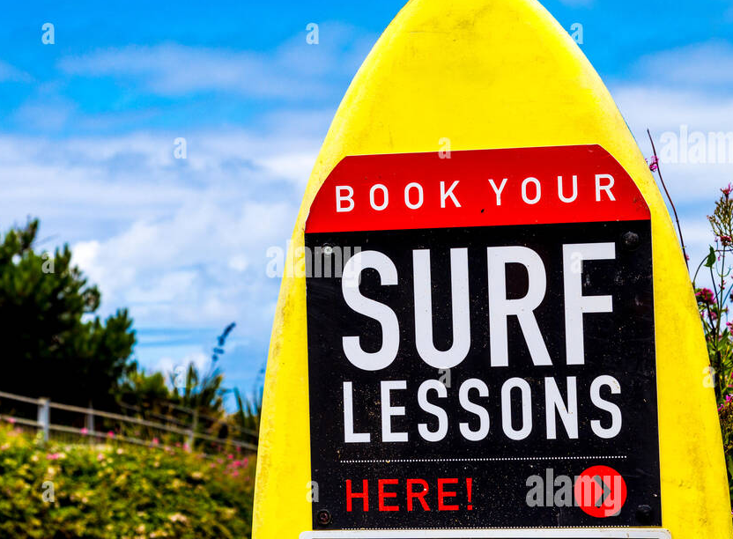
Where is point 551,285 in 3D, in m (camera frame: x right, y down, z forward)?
(0.45, 0.04, 2.41)

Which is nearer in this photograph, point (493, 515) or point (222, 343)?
point (493, 515)

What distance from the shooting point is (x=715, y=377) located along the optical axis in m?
3.40

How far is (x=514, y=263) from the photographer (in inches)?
95.7

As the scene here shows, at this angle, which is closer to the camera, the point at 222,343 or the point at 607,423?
the point at 607,423

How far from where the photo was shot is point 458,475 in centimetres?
238

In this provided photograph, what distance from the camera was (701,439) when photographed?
242cm

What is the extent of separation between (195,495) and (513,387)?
8291mm

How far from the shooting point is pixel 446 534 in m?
2.36

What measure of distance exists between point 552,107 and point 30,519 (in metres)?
7.03

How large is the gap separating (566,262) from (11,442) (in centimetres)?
809

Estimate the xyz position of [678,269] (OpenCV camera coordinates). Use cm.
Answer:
(78, 0, 248)

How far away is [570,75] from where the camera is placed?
2.58 metres

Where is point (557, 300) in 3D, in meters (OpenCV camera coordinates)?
(0.47, 0.08, 2.41)

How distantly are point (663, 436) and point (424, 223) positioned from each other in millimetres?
784

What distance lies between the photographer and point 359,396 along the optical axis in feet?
7.99

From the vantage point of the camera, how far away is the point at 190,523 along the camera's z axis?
9.41 metres

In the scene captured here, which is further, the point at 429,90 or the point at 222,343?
the point at 222,343

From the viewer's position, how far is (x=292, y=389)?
2489mm

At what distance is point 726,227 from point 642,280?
1.12m

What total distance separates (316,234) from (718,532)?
4.07ft
